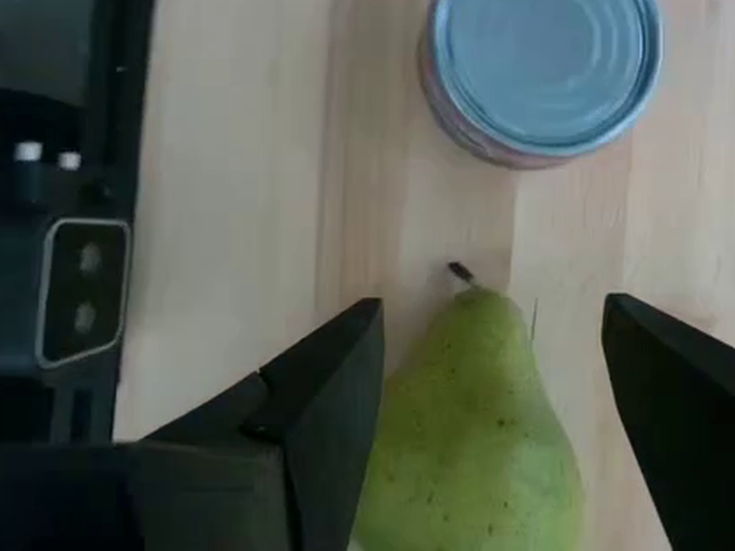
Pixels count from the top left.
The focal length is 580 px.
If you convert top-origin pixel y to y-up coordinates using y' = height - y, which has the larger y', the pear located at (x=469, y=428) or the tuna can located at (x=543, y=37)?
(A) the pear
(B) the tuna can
(B) the tuna can

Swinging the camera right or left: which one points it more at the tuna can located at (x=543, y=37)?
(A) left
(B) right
(B) right

